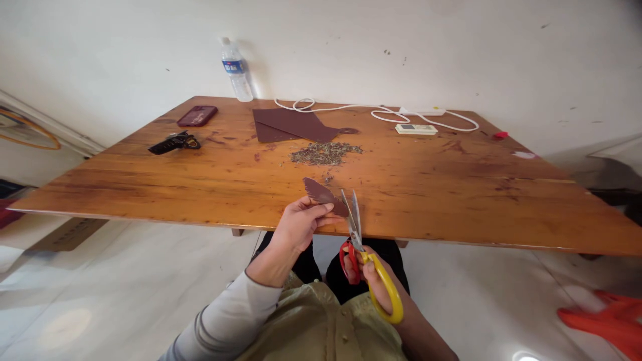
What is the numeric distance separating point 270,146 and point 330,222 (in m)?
0.316

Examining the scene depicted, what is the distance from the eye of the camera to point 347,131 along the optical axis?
49.9cm

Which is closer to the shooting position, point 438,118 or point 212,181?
point 212,181

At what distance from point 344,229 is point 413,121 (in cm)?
58.4

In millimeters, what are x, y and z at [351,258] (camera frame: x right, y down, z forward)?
(63, 178, 272)

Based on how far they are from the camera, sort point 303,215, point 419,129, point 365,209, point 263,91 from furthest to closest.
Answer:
point 263,91 → point 419,129 → point 365,209 → point 303,215

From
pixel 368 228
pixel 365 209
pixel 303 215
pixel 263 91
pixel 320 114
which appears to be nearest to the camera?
pixel 303 215

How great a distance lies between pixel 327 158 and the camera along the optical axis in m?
0.406

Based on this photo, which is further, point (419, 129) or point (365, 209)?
point (419, 129)

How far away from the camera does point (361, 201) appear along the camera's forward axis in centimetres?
32.3

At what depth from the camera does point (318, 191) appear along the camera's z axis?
10.59 inches

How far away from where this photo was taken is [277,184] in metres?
0.348

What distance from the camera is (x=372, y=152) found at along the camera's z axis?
436mm

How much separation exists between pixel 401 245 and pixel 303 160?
910mm

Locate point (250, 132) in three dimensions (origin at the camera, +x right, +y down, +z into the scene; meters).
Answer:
(-0.197, -0.196, 0.481)

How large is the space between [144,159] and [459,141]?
882 millimetres

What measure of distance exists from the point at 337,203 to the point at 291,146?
276mm

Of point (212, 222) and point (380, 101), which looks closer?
point (212, 222)

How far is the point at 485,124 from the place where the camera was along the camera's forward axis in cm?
56.0

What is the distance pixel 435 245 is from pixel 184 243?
1.359m

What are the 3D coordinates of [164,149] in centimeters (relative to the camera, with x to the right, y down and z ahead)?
(-37.6, -10.4, 39.3)

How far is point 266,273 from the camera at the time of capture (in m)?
0.195

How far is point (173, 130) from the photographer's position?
0.482 m
